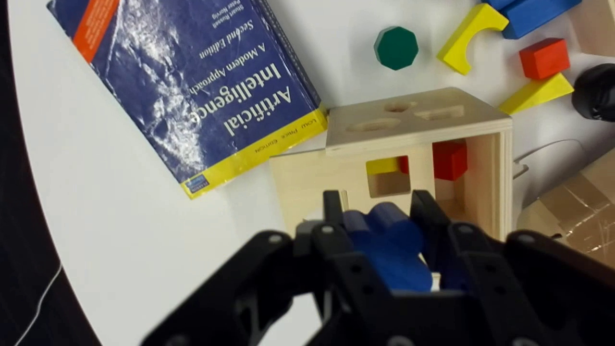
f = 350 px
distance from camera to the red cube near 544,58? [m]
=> 0.349
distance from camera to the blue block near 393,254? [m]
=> 0.153
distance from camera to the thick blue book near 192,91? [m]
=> 0.367
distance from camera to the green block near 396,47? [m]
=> 0.342
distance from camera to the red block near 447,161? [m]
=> 0.346
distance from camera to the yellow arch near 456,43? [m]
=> 0.345
